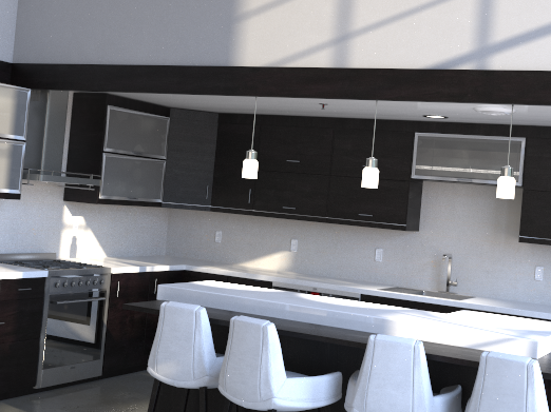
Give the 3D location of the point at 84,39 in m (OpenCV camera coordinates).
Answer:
(-1.39, -1.22, 6.78)

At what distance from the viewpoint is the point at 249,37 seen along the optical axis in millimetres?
6147

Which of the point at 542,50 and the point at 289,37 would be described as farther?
the point at 289,37

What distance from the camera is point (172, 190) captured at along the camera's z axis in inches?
333

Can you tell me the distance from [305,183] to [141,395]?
92.0 inches

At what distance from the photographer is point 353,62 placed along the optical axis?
228 inches

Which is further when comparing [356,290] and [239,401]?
[356,290]

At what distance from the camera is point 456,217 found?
785cm

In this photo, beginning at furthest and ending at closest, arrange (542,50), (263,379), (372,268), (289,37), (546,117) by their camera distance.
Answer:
(372,268) → (546,117) → (289,37) → (542,50) → (263,379)

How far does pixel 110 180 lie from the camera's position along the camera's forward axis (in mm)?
7740

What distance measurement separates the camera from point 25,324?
21.5 feet

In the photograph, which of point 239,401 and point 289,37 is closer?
point 239,401

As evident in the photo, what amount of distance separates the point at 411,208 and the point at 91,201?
2634mm

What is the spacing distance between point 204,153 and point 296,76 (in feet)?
8.95

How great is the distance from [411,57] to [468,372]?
193 cm

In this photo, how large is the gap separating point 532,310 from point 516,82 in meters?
2.27

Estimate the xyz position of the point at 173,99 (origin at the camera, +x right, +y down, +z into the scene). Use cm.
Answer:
(-84, -88, 771)

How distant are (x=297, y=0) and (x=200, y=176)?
2.88m

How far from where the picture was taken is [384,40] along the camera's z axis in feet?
18.7

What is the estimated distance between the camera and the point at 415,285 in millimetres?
7993

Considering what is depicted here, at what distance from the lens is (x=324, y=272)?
839 centimetres

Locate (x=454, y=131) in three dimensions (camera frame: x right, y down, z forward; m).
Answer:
(1.44, -0.61, 7.53)

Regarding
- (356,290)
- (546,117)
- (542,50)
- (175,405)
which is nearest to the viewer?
(542,50)
